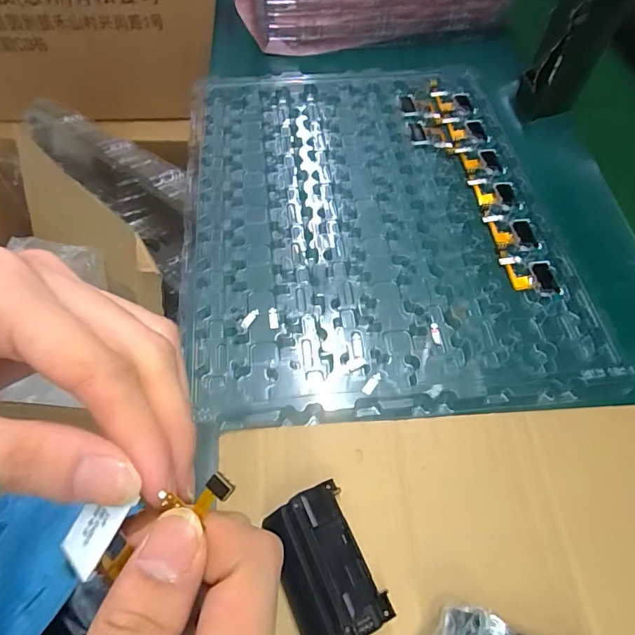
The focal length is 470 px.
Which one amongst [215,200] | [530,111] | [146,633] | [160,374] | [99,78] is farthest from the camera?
[99,78]

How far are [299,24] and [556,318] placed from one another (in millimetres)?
426

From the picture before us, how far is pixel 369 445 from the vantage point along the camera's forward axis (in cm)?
29.0

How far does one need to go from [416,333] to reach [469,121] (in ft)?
0.86

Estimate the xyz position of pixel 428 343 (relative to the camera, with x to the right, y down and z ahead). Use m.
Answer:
(0.079, 0.019, 0.332)

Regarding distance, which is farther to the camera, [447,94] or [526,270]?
[447,94]

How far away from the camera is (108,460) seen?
13.8 cm

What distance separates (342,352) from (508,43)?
460mm

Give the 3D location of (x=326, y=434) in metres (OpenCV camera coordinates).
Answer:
(0.006, 0.073, 0.293)

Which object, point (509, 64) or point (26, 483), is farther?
point (509, 64)

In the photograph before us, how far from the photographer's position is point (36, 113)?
24.10 inches

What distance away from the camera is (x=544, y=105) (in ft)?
1.46

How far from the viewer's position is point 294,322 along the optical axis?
340 millimetres

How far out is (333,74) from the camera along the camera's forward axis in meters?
0.50

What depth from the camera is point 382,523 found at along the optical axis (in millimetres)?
269

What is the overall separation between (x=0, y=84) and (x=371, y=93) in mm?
569

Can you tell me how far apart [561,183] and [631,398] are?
205 mm

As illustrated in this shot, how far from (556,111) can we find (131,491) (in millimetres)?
492

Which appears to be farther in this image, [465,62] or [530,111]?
[465,62]

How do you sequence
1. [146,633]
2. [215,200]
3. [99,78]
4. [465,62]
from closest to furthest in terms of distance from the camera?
1. [146,633]
2. [215,200]
3. [465,62]
4. [99,78]

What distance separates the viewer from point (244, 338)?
32.9 cm

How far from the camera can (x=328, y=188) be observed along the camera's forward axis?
0.41 meters

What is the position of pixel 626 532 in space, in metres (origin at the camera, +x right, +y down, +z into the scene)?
(0.179, 0.124, 0.270)
